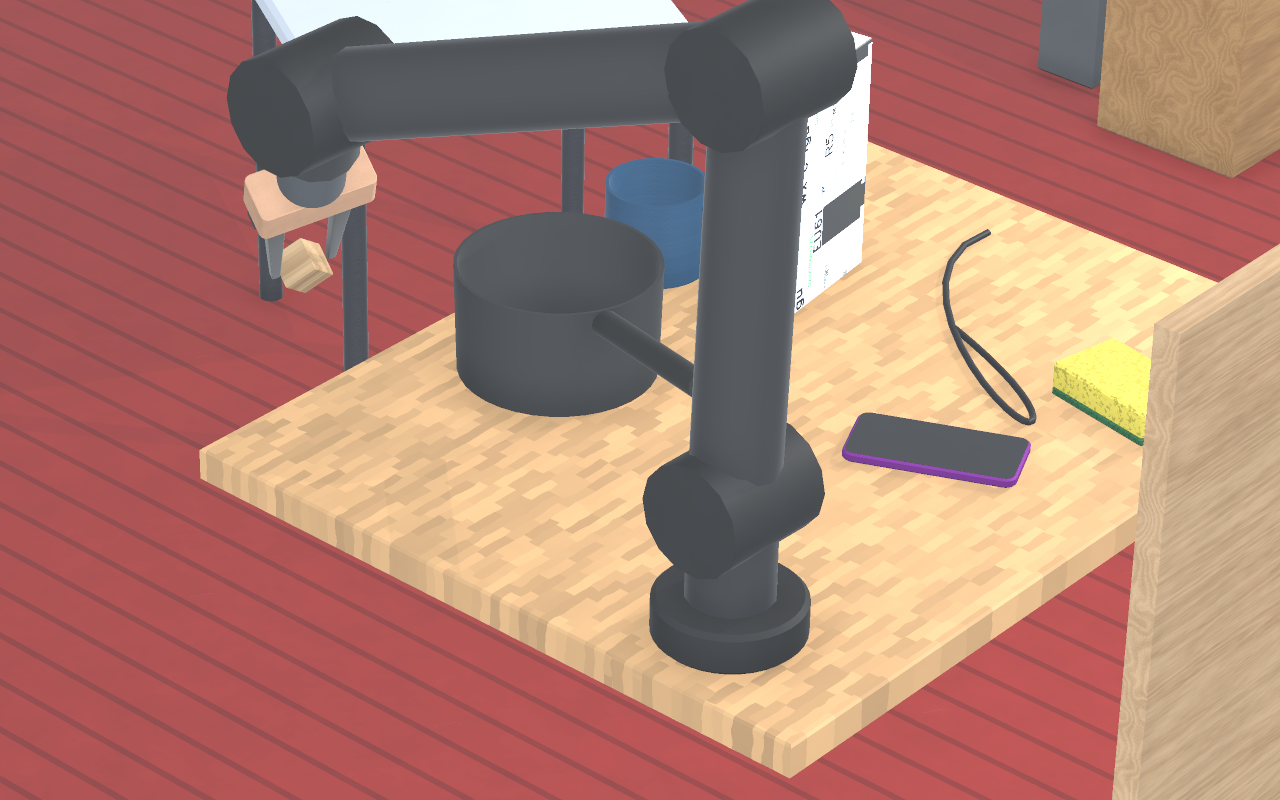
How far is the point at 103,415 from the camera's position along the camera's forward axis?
519.9 centimetres

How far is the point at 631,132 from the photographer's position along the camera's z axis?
19.104ft

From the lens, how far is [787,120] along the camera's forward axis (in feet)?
10.110

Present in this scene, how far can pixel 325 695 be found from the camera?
15.506 feet

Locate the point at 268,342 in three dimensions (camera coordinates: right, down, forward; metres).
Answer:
(-0.438, -0.068, 5.348)

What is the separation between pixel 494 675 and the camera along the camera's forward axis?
4.764 m

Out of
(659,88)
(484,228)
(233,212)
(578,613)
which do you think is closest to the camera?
(659,88)

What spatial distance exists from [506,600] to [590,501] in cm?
15.3

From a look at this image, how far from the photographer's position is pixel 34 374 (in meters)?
5.275

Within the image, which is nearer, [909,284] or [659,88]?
[659,88]

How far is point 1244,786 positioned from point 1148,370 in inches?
23.12

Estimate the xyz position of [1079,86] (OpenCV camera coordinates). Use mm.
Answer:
(578, -412, 5958)

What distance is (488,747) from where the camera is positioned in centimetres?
465.2

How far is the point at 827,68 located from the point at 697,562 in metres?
0.399

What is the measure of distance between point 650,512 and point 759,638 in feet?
0.398

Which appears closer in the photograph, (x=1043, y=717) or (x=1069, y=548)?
(x=1069, y=548)

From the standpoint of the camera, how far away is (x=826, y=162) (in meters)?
3.729
